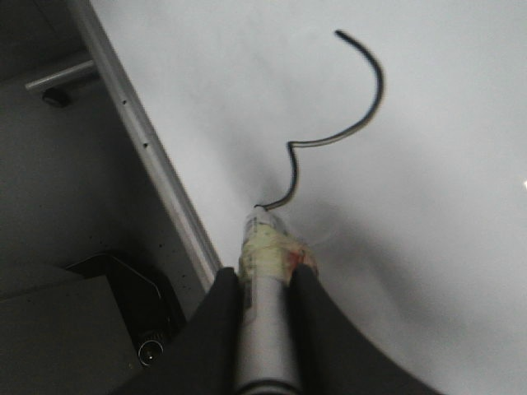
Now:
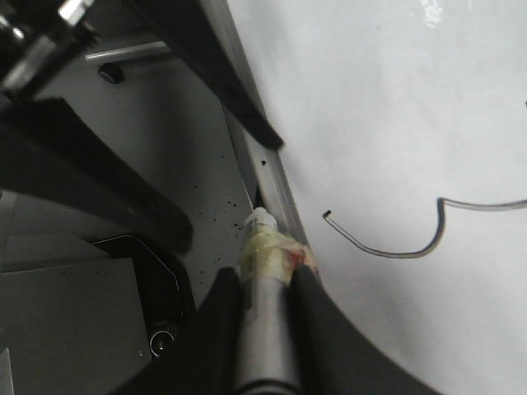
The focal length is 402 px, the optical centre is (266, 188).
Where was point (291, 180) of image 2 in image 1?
[172, 156]
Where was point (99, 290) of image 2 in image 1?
[72, 313]
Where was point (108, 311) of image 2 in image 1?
[86, 332]
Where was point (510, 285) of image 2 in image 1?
[357, 209]
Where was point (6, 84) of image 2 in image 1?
moved
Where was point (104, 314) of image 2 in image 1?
[82, 335]
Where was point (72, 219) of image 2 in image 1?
[41, 249]
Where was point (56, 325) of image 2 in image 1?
[26, 354]
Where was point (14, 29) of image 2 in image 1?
moved
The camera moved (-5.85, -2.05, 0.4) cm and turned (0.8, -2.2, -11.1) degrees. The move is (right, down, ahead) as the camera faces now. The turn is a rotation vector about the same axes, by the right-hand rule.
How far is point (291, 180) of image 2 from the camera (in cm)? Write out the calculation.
In image 1: (172, 156)
Lens distortion: small
Corrected for the turn = (172, 156) rotated by (-0.8, 2.2, 11.1) degrees = (195, 146)
Disparity in x = 195 - 291 = -96 px
Pixels from centre = 195 - 266 = -71 px
Depth = (focal length · move right - pixels from centre · move ahead) / disparity = (402 · (-5.85) - (-71) · 0.4) / (-96) = (-2351.7 - (-28.4)) / (-96) = -2323.3 / (-96) = 24.2 cm
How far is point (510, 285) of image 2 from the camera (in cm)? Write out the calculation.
In image 1: (357, 209)
Lens distortion: small
Corrected for the turn = (357, 209) rotated by (-0.8, 2.2, 11.1) degrees = (367, 234)
Disparity in x = 367 - 510 = -143 px
Pixels from centre = 367 - 266 = 101 px
Depth = (focal length · move right - pixels from centre · move ahead) / disparity = (402 · (-5.85) - 101 · 0.4) / (-143) = (-2351.7 - 40.4) / (-143) = -2392.1 / (-143) = 16.7 cm
